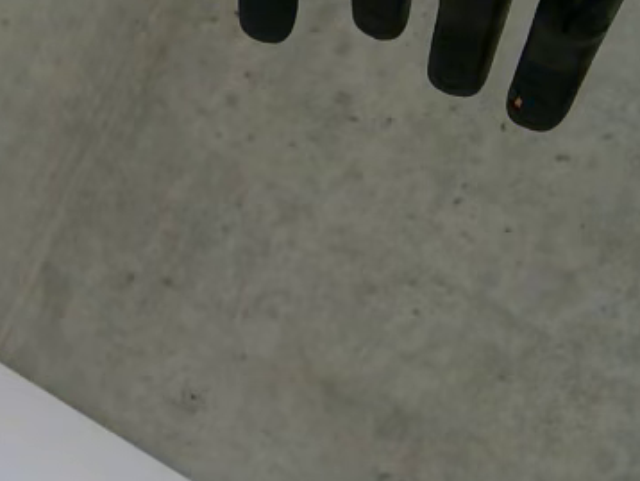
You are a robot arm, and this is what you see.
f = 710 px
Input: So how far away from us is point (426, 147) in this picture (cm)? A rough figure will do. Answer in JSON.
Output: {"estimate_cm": 66}
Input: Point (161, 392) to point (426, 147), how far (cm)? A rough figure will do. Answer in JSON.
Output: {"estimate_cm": 35}
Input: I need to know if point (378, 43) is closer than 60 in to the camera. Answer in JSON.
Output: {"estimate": true}
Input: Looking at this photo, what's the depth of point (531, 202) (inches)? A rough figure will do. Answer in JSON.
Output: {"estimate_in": 26}
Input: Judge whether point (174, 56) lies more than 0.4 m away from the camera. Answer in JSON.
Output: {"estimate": true}
